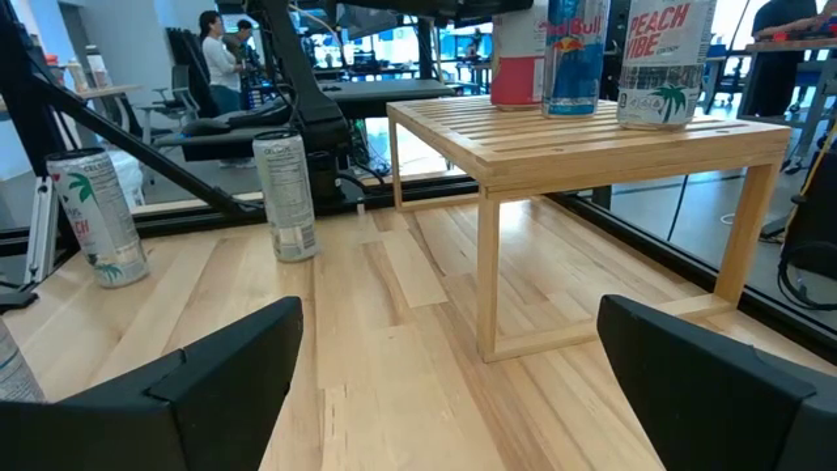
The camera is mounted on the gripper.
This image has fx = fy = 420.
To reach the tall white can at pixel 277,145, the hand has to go left.
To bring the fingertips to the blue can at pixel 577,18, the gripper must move 132 mm to the right, 106 mm up and 320 mm forward.
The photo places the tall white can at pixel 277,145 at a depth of 476 mm.
